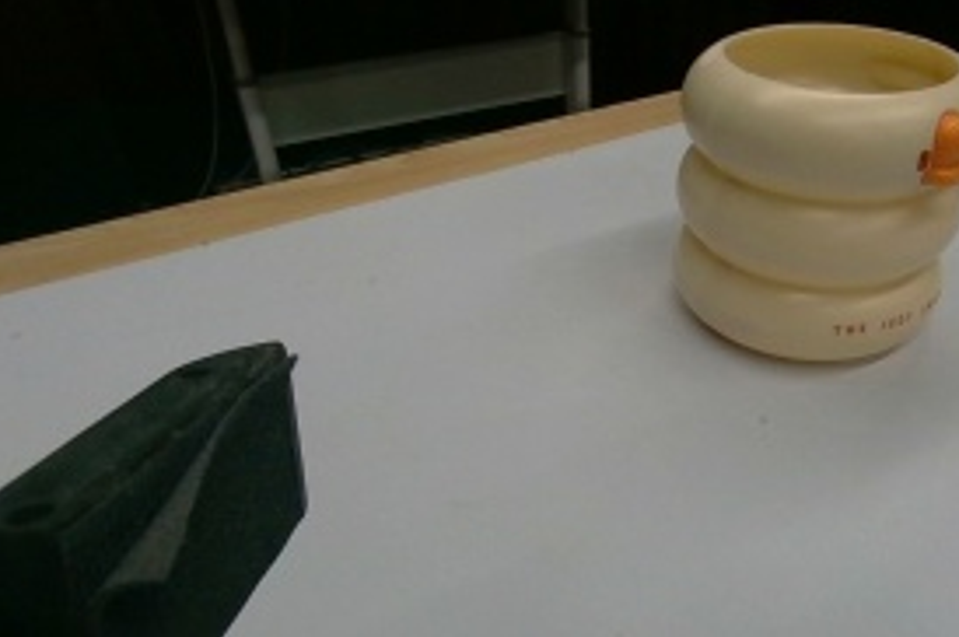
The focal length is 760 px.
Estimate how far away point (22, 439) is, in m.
0.25
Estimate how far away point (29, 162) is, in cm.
138.4
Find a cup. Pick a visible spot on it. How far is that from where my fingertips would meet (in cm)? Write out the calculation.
Where the fingertips would meet: pixel (660, 387), depth ~ 11.4 cm
Cup: pixel (834, 110), depth ~ 22.6 cm
Forward = object depth - fingertip depth = 22.6 - 11.4 = 11.2 cm
Right of the fingertips ~ 6.2 cm
Down from the fingertips ~ -7.5 cm
Straight-line distance = sqrt(forward**2 + right**2 + down**2) = sqrt(11.2**2 + 6.2**2 + (-7.5)**2) = 14.8 cm
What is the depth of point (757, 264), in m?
0.26
